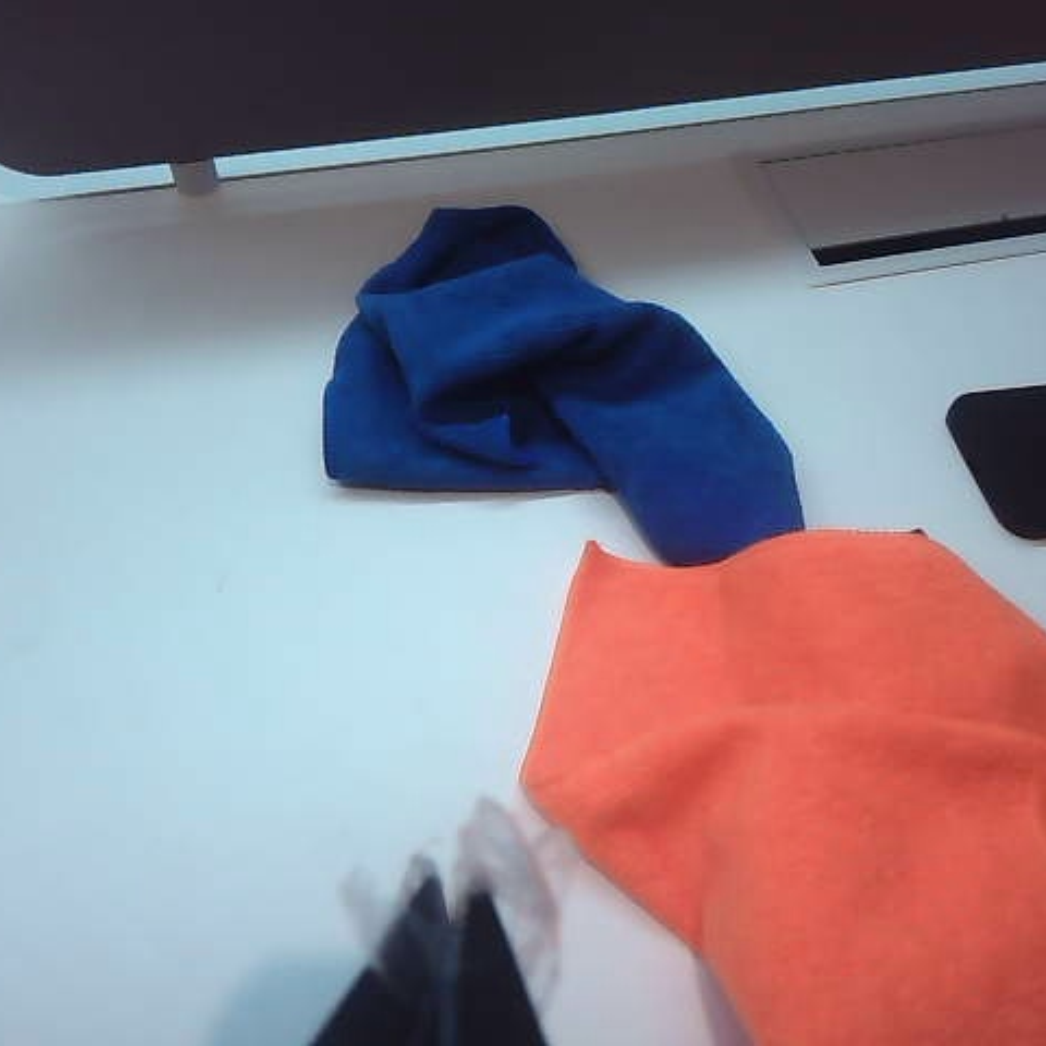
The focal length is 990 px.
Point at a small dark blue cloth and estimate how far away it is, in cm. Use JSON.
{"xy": [491, 371], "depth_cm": 42.3}
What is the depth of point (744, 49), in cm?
56.1
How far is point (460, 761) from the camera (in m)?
0.363
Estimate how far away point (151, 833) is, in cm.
34.4
